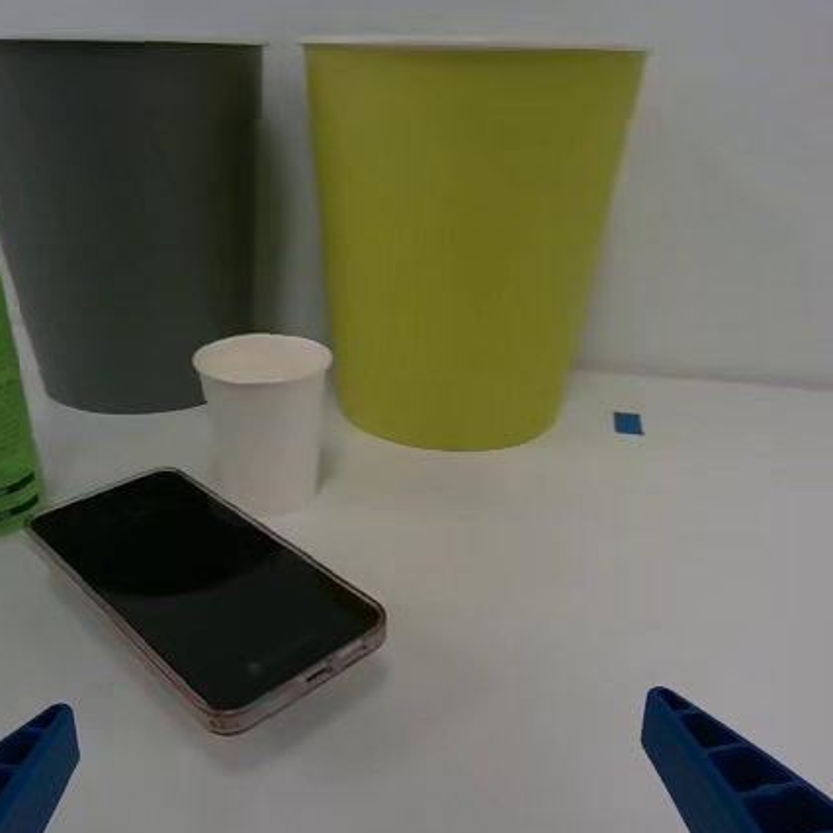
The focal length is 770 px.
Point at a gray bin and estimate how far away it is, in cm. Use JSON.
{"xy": [124, 214], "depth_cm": 46.1}
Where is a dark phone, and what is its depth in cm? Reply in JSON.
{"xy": [221, 605], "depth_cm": 29.3}
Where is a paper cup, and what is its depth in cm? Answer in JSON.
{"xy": [264, 409], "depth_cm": 37.9}
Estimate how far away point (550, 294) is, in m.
0.449
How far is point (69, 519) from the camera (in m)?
0.341
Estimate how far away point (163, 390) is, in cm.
53.0
